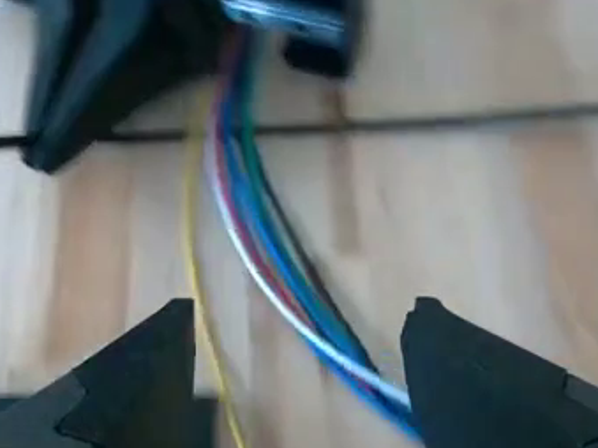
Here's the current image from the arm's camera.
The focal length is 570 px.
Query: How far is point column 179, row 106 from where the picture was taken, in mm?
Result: ~233 mm
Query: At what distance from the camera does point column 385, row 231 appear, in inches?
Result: ~8.3 in
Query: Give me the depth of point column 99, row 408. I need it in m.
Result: ~0.062 m
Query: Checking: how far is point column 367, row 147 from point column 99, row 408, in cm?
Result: ~17.6 cm
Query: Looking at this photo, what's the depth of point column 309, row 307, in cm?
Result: ~19.9 cm
